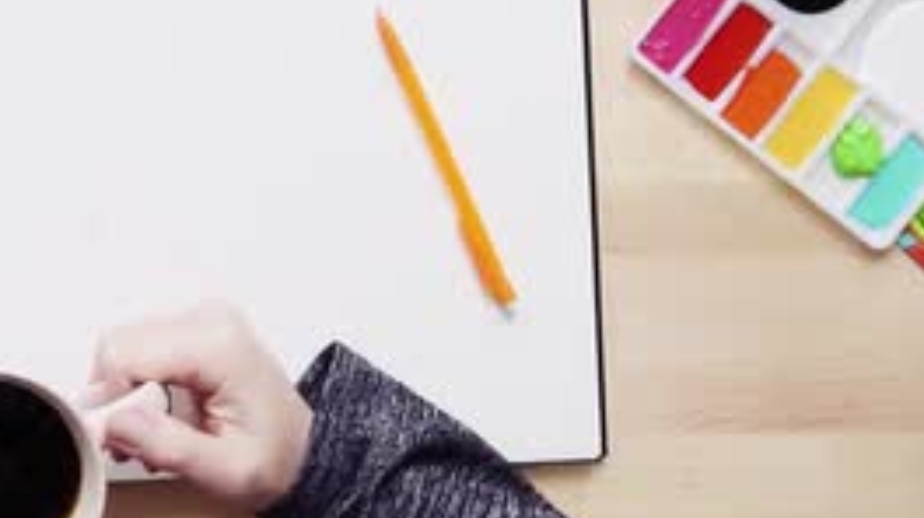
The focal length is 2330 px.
### please estimate depth for the blank white page @ 225,120
Use centimeters.
110.6

### please estimate depth for the orange pencil @ 449,169
Use centimeters.
110.0

### please estimate depth for pixel 36,418
Use centimeters.
97.5

### please estimate depth for pixel 306,166
Use centimeters.
110.5

